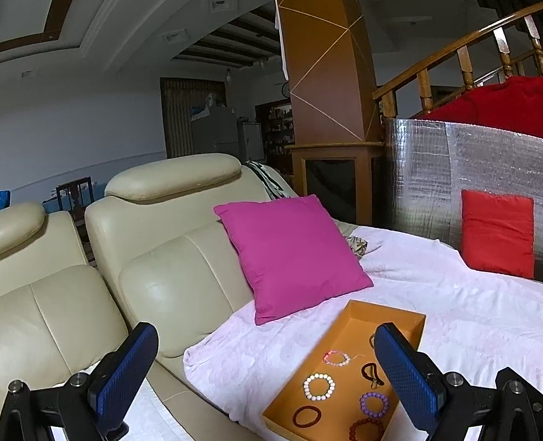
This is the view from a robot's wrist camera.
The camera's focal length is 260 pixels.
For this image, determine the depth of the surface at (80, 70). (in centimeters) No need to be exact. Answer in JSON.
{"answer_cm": 267}

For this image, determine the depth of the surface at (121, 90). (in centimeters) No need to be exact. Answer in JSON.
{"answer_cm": 339}

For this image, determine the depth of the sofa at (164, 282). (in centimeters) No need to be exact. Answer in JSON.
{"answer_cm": 62}

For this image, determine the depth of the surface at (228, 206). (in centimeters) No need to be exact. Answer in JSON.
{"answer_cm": 79}

